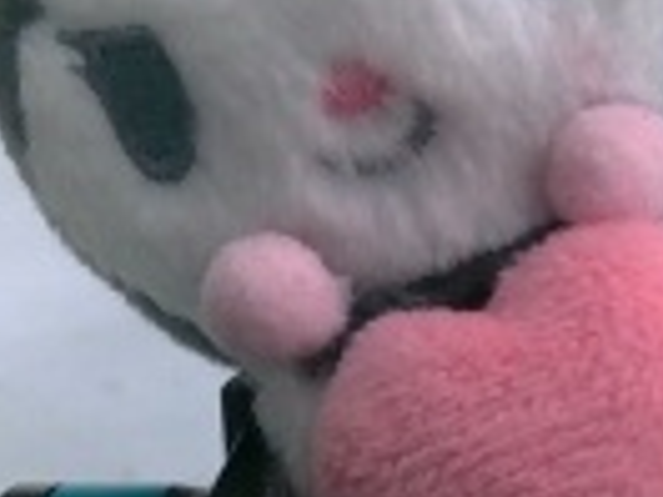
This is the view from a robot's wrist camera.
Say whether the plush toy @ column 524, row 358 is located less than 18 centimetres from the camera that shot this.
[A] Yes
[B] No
[A] Yes
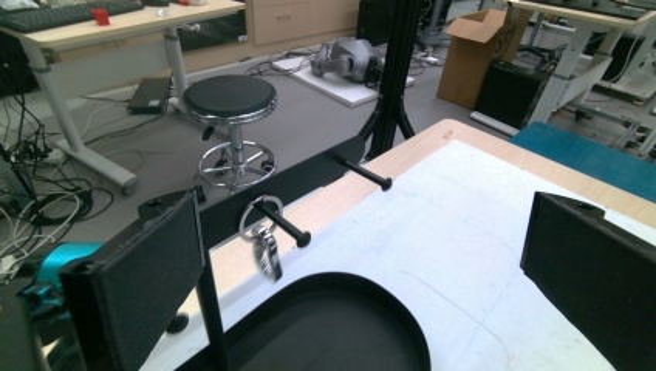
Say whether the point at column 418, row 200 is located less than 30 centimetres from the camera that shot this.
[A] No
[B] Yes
[A] No
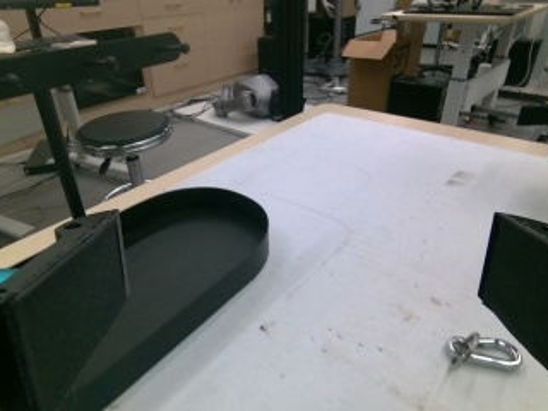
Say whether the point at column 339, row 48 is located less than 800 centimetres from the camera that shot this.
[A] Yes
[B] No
[A] Yes
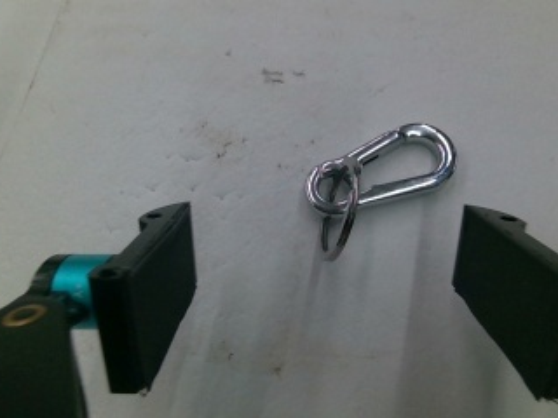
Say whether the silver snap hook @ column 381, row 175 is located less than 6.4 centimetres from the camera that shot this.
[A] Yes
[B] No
[B] No
